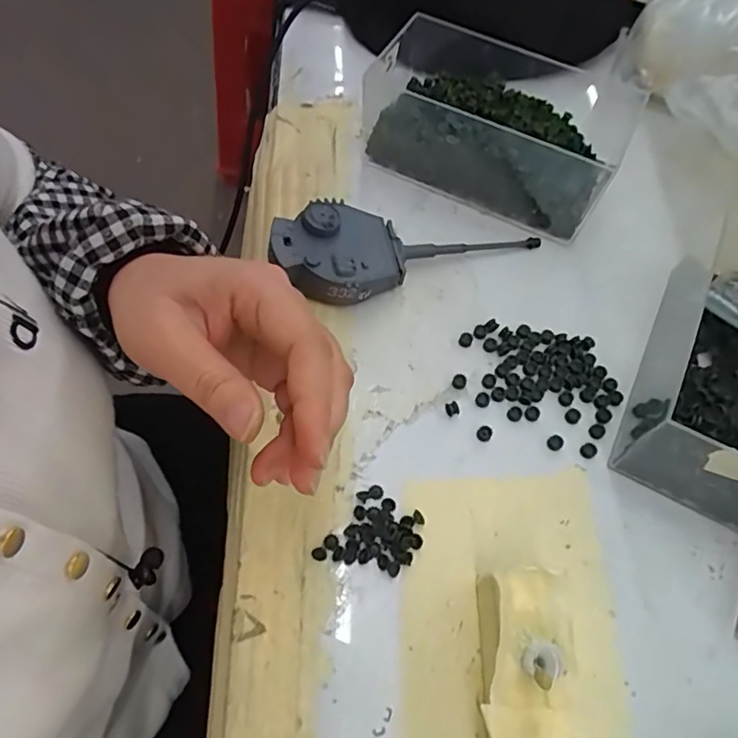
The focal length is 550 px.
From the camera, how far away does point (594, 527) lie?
1.008ft

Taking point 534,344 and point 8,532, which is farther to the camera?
point 534,344

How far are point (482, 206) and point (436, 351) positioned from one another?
13.0 centimetres

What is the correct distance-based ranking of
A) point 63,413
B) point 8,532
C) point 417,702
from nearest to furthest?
point 8,532, point 63,413, point 417,702

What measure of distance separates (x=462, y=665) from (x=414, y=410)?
137mm

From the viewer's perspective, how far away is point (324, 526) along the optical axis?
297 mm

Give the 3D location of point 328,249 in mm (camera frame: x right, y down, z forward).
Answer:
(-25, -75, 343)

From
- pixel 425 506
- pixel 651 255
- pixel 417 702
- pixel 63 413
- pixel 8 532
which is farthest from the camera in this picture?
pixel 651 255

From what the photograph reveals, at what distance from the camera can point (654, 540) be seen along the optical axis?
0.31m

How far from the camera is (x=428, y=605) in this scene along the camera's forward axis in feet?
0.93

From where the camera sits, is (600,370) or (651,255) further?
(651,255)

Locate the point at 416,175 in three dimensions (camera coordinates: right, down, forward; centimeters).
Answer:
(3.5, -14.5, 41.3)

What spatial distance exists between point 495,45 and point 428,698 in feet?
1.36

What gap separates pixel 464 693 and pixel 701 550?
0.15 m

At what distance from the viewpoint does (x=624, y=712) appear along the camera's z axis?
266mm

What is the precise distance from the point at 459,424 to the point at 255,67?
1.06m

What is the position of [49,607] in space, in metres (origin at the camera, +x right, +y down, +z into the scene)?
(-0.124, 0.093, 0.215)

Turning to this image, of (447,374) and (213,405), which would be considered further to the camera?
(447,374)

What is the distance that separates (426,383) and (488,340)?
0.167ft

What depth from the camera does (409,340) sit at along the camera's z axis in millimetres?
354

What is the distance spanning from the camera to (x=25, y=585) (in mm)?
206

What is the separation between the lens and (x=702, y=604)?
0.957 feet

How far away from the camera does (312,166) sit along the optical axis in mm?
417
